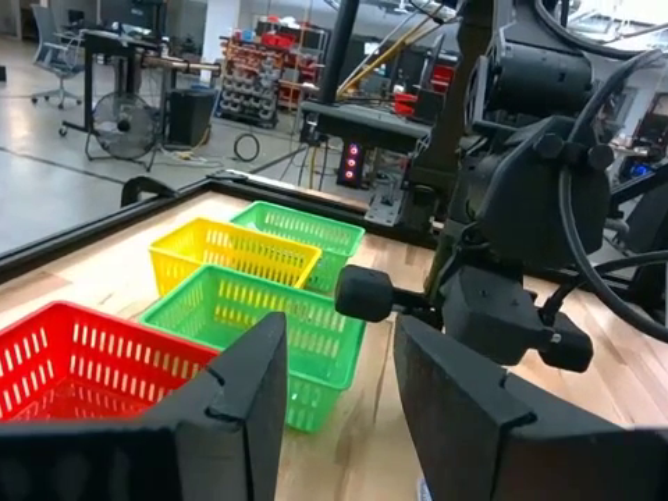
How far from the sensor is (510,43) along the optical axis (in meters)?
0.272

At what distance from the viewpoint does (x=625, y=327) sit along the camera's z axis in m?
0.706

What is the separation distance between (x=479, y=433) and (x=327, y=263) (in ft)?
1.820

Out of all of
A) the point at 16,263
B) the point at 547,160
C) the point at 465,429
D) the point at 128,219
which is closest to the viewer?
the point at 465,429

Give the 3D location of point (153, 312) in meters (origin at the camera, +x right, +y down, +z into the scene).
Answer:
(-0.151, 0.052, 0.366)

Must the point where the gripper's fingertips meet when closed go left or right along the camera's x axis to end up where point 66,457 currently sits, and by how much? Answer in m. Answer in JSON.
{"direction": "left", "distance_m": 0.024}

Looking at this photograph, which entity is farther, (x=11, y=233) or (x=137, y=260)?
(x=11, y=233)

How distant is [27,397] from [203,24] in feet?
15.607

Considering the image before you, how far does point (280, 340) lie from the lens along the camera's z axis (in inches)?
3.52

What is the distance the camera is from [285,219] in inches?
27.54

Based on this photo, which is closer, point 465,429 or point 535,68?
point 465,429

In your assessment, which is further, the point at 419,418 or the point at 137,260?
the point at 137,260

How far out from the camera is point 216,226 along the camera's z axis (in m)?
0.550

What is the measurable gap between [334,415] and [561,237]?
269 millimetres

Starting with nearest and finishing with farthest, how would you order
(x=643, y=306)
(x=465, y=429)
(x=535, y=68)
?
1. (x=465, y=429)
2. (x=535, y=68)
3. (x=643, y=306)

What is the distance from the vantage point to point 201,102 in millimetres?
3857

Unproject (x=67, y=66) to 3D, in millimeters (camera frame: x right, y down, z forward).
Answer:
(-2418, -1672, 3924)

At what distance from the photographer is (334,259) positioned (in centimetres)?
62.1

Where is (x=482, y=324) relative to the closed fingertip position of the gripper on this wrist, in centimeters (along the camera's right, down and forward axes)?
(7.8, 2.1, 14.5)

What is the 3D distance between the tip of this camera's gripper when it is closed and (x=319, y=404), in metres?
0.278

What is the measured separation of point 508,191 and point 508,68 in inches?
3.58

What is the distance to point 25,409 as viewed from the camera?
0.317 meters

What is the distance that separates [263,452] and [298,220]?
0.630m

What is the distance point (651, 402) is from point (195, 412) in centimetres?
62.0

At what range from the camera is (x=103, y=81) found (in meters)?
3.859

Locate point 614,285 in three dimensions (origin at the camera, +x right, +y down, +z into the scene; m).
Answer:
(0.497, 0.064, 0.830)

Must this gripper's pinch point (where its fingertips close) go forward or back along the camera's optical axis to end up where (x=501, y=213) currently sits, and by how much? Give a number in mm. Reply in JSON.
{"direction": "forward", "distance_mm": 110}
